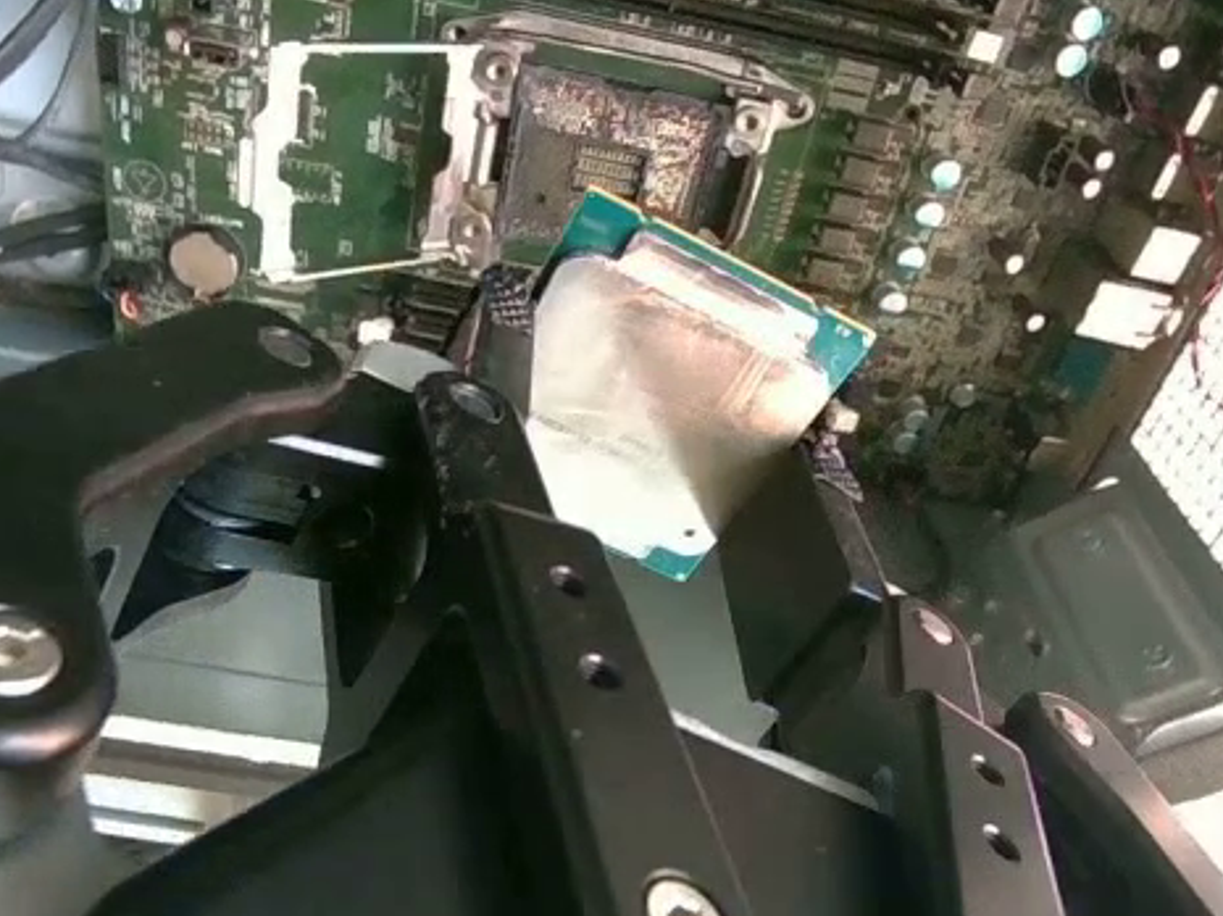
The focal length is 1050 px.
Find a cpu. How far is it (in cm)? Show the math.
Pixel: (679, 414)
Edge pixels: (531, 327), (768, 453)
Span in pixels = √((768 − 531)² + (453 − 327)²) = 268 px
Real span ≈ 3.9 cm
Depth = focal length × real span ÷ span in pixels = 1050 × 3.9 ÷ 268 = 15.3 cm
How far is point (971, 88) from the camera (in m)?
0.281
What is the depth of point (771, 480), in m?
0.151
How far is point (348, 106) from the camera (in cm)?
28.9
